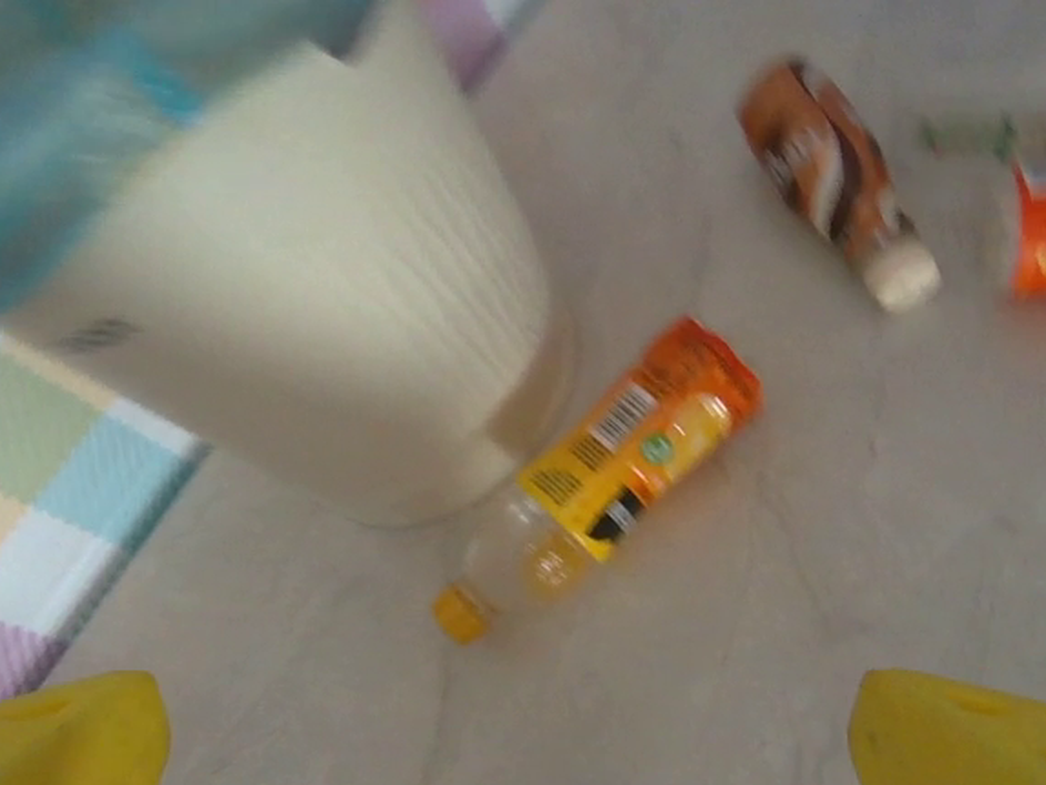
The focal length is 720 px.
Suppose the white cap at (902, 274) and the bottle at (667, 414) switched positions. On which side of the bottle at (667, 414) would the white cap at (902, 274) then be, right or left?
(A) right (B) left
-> (B)
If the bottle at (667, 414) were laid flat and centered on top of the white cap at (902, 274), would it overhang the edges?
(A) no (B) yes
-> (B)
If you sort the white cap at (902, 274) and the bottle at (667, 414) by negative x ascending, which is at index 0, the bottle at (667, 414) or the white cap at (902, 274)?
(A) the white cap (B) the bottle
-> (A)
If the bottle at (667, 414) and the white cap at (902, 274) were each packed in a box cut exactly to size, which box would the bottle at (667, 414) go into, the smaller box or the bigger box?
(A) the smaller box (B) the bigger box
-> (B)
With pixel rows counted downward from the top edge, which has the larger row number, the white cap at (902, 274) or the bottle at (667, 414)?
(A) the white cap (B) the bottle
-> (B)
